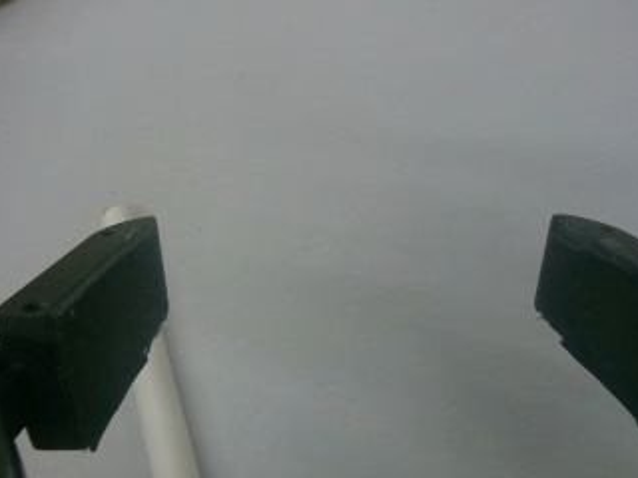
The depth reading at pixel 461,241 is 5.8 inches.
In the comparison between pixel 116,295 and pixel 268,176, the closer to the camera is pixel 116,295.
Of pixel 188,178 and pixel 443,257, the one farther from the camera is pixel 188,178.
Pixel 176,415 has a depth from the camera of 5.3 inches.
